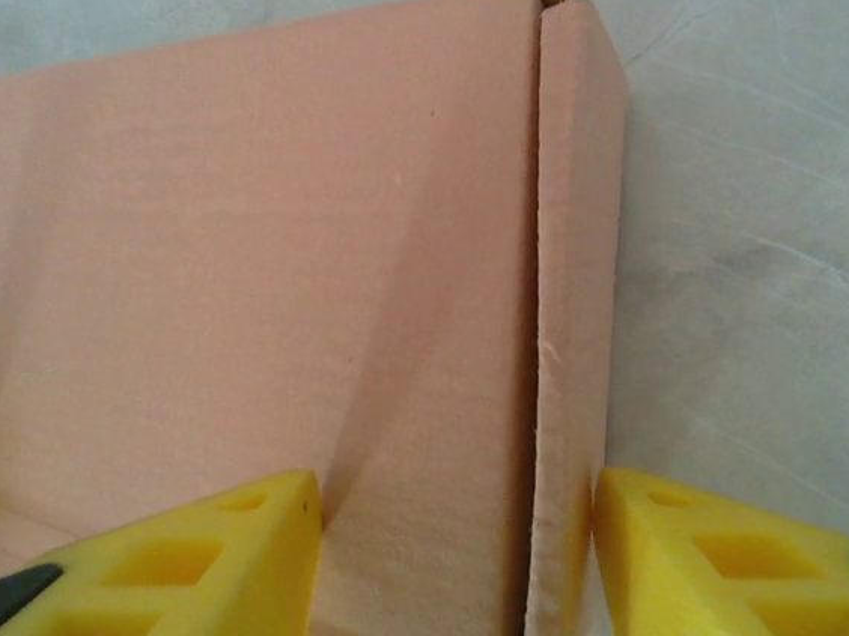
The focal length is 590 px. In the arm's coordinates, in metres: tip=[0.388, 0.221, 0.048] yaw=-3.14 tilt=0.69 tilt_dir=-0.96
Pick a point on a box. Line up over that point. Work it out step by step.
Box: at (315, 244)
Where the gripper would land: (457, 500)
Error right in the image ≈ -0.023 m
Error up in the image ≈ 0.041 m
Image right, in the arm's axes = (cos(yaw), sin(yaw)) = (cos(-3.14), sin(-3.14)) = (-1.000, -0.002)
Image up, in the arm's axes = (-sin(yaw), cos(yaw)) = (0.002, -1.000)
Move = error right × image right + error up × image up = -0.023 × (-1.000, -0.002) + 0.041 × (0.002, -1.000) = (0.023, -0.041) m
Target = tip + move = (0.388, 0.221) + (0.023, -0.041) = (0.411, 0.180) m
Length of the move = √(0.023² + (-0.041)²) = 0.047 m
Already lined up (within 0.02 m)? 0.047 ≥ 0.02, so no
